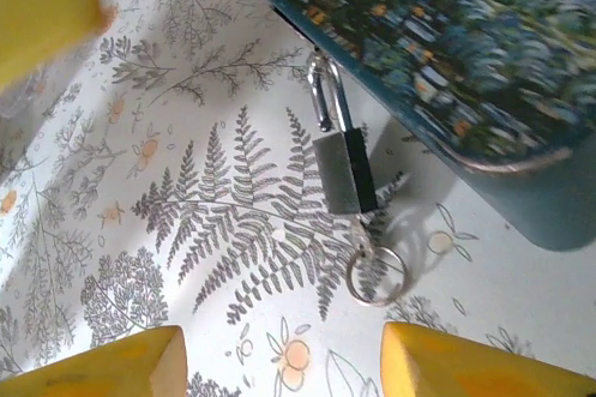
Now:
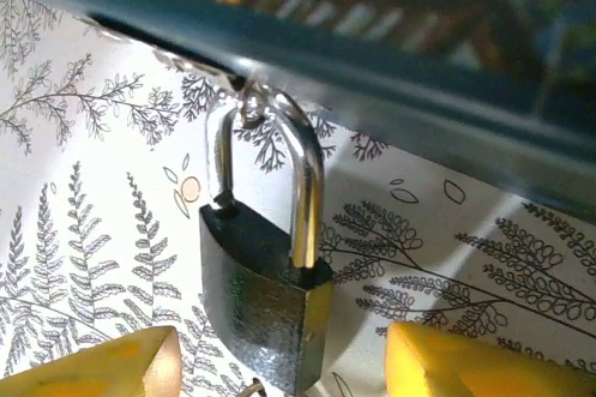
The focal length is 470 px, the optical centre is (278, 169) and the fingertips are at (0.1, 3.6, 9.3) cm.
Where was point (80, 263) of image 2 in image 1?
[243, 169]
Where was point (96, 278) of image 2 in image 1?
[256, 176]
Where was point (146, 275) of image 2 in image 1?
[299, 168]
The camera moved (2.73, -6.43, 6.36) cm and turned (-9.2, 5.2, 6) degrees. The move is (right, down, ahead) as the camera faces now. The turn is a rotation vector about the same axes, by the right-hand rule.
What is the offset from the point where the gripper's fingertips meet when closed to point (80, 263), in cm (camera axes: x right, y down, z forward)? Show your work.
In image 1: (243, 169)
Lens distortion: small
With the camera's turn undone = (243, 169) rotated by (9.2, -5.2, -6) degrees = (195, 99)
Shift in y = 99 - 263 = -164 px
Pixels from centre = 99 - 169 = -70 px
Depth = (focal length * move down - pixels from centre * move ahead) / shift = (470 * (-6.43) - (-70) * 6.36) / (-164) = (-3022.1 - (-445.2)) / (-164) = -2576.9 / (-164) = 15.7 cm
Right of the camera = (x - centre x) * depth / focal length = (80 - 278) * 15.7 / 470 = -6.6 cm
Down from the camera = (y - centre y) * depth / focal length = (263 - 169) * 15.7 / 470 = 3.1 cm
Offset = (right, down, depth) - fingertips = (-6.6, 3.1, 15.7) - (0.1, 3.6, 9.3) = (-6.7, -0.5, 6.4) cm
Between the fingers? no
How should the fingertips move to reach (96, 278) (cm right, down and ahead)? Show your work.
In image 1: (256, 176)
Lens distortion: small
With the camera's turn undone = (256, 176) rotated by (9.2, -5.2, -6) degrees = (209, 104)
Shift in y = 104 - 278 = -174 px
Pixels from centre = 104 - 169 = -65 px
Depth = (focal length * move down - pixels from centre * move ahead) / shift = (470 * (-6.43) - (-65) * 6.36) / (-174) = (-3022.1 - (-413.4)) / (-174) = -2608.7 / (-174) = 15.0 cm
Right of the camera = (x - centre x) * depth / focal length = (96 - 278) * 15.0 / 470 = -5.8 cm
Down from the camera = (y - centre y) * depth / focal length = (278 - 169) * 15.0 / 470 = 3.5 cm
Offset = (right, down, depth) - fingertips = (-5.8, 3.5, 15.0) - (0.1, 3.6, 9.3) = (-5.9, -0.1, 5.7) cm
Between the fingers? no
